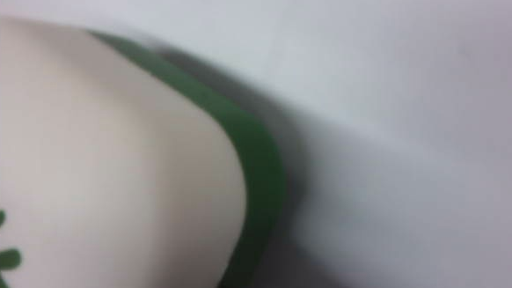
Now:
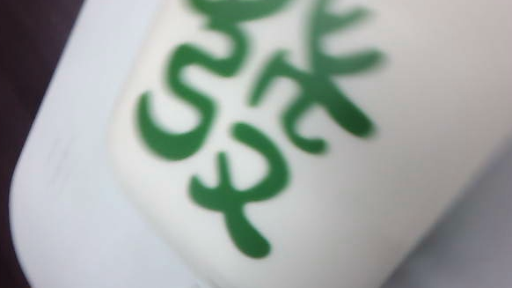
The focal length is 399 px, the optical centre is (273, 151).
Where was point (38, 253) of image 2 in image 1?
out of view
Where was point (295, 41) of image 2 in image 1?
out of view
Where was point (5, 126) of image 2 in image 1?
out of view
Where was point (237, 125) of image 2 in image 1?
out of view
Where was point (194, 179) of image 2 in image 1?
out of view
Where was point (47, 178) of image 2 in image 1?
out of view
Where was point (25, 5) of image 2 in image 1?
out of view
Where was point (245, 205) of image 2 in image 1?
out of view
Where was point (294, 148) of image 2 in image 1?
out of view
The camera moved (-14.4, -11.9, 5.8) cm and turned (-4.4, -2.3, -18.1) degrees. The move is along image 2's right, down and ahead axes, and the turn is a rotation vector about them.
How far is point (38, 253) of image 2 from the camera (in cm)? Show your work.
Same point in image 1: out of view, so can't triangulate
Estimated depth ≈ 25.0 cm
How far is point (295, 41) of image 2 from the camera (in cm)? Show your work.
Same point in image 1: out of view, so can't triangulate
Estimated depth ≈ 9.9 cm
